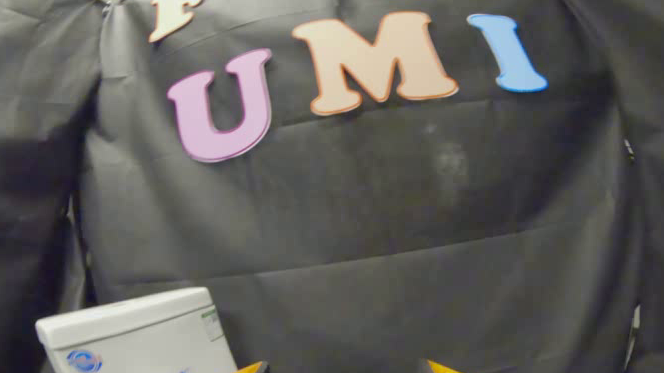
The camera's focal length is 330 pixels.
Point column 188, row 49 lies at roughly 0.779 m from the camera.
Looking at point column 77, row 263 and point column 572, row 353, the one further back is point column 77, row 263.
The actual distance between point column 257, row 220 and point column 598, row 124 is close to 0.903 m.
